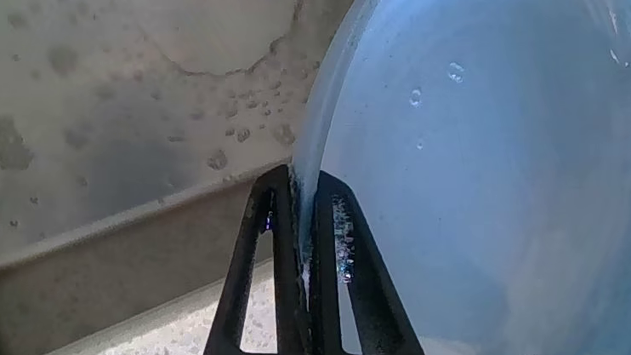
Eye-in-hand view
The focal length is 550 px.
Operator: Which is farther away in this picture, the point at (56, 184) or the point at (297, 100)?
Robot: The point at (297, 100)
Operator: Where along the depth axis is the point at (274, 152), counting from the camera?
Robot: 54.1cm
Operator: Estimate the distance between the camera and the point at (182, 69).
Robot: 49.5cm
Operator: Tell me which of the point at (35, 231) and the point at (253, 3) is more distant from the lens.
Robot: The point at (253, 3)
Operator: how far apart the point at (182, 69) and the point at (215, 172)
Robot: 9.8cm
